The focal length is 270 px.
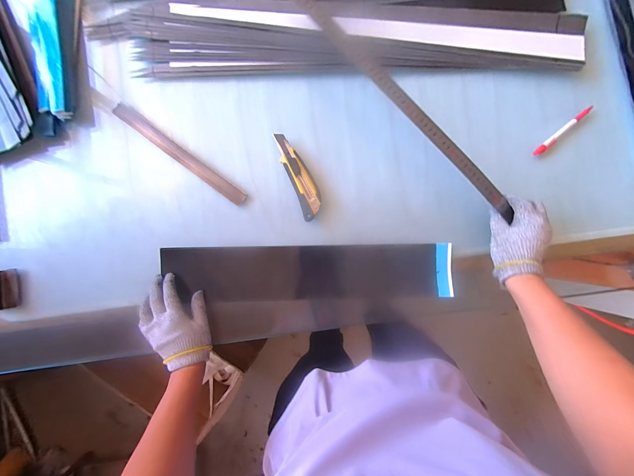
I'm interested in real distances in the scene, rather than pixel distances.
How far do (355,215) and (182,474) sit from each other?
43.9 cm

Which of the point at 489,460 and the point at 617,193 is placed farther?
the point at 617,193

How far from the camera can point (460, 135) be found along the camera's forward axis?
0.507 meters

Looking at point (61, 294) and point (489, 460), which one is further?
point (61, 294)

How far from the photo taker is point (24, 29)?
0.562m

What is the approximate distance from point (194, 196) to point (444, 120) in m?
0.490

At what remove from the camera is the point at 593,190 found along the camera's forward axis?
49.2cm

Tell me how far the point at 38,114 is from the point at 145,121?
0.205 metres

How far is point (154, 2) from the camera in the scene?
0.520 meters

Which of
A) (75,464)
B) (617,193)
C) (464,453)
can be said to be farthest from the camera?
(75,464)

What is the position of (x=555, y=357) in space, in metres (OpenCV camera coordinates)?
(0.283, 0.142, 0.319)

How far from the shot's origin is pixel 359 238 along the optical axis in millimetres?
503

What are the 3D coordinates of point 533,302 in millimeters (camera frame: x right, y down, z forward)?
(291, 87, 362)

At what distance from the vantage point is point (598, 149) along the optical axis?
0.494 m

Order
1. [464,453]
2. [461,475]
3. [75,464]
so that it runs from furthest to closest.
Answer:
1. [75,464]
2. [464,453]
3. [461,475]

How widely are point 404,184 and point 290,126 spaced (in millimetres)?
242

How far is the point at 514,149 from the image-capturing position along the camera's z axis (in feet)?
1.656

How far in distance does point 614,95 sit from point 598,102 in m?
0.029

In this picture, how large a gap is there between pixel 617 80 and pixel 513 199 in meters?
0.329

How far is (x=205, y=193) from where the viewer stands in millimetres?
500

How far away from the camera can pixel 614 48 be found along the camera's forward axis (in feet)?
1.633

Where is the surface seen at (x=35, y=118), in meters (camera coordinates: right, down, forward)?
(-0.531, -0.226, 0.509)

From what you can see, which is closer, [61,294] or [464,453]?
[464,453]
